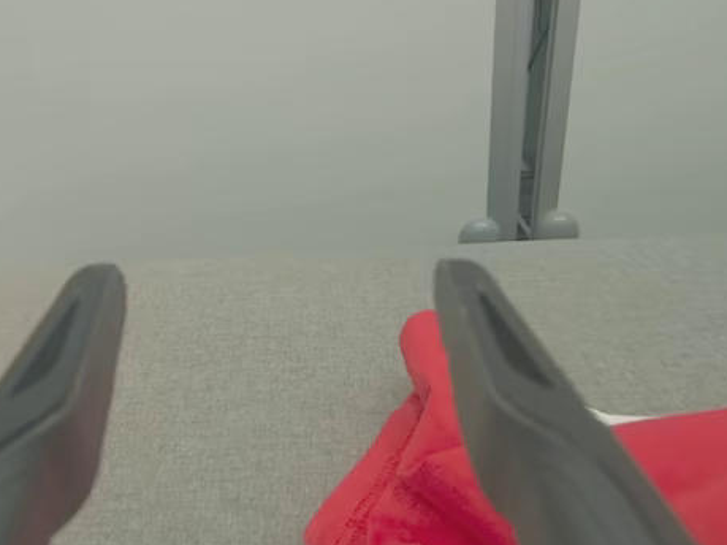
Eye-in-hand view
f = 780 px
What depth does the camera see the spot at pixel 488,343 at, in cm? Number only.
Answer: 9
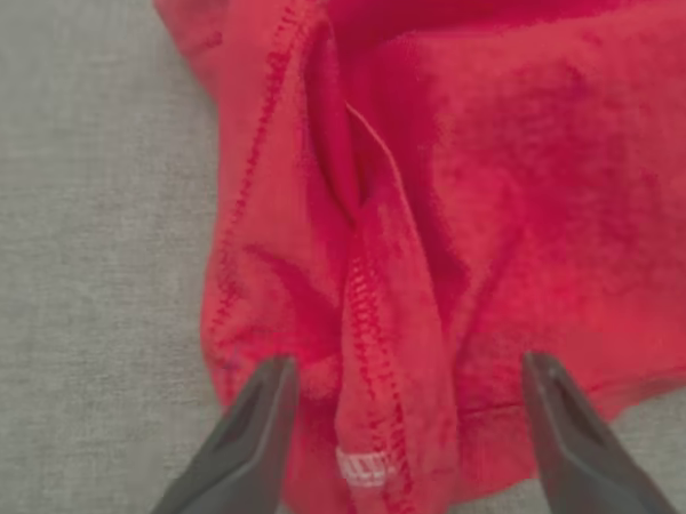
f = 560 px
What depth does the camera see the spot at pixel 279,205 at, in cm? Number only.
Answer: 12
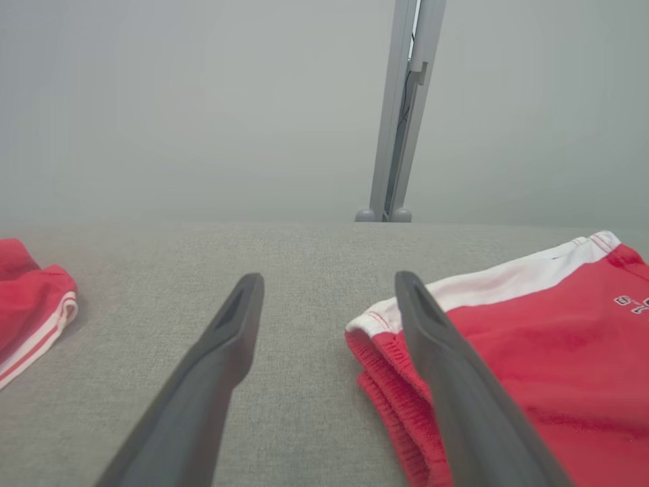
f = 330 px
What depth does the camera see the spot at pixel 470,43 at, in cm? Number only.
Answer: 52
